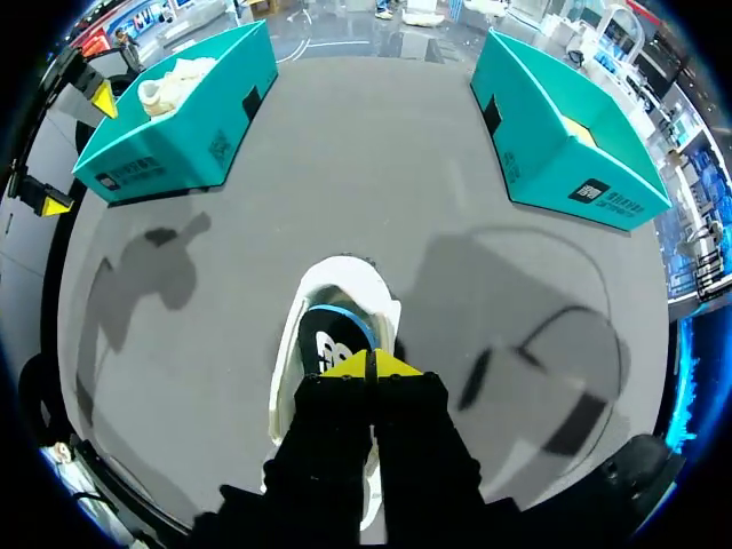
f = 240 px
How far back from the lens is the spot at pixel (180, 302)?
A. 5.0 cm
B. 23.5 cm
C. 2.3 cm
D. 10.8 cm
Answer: B
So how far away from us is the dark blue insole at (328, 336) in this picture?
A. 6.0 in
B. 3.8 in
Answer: A
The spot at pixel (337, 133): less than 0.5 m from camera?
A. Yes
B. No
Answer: A
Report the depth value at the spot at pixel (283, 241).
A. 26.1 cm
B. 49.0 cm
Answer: A
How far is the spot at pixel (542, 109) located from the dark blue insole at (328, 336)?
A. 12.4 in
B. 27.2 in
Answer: A
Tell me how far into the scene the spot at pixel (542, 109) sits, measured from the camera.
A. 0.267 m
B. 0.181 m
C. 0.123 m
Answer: B
